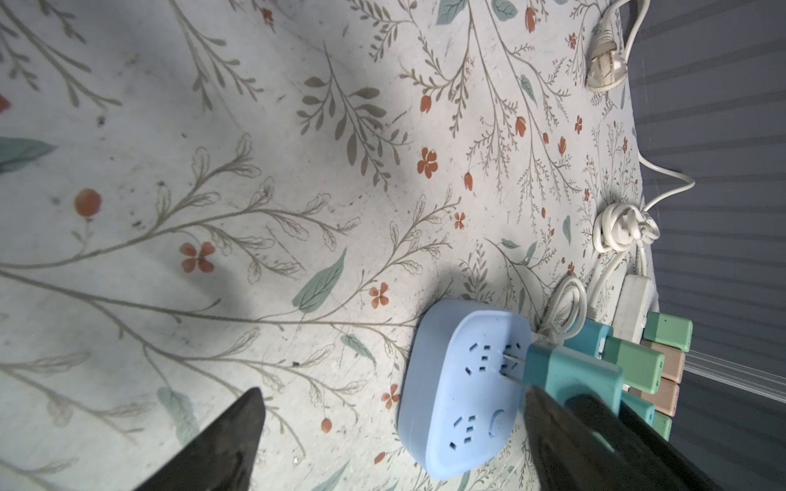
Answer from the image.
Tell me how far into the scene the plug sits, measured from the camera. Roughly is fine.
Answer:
15 centimetres
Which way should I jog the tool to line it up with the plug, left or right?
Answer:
Right
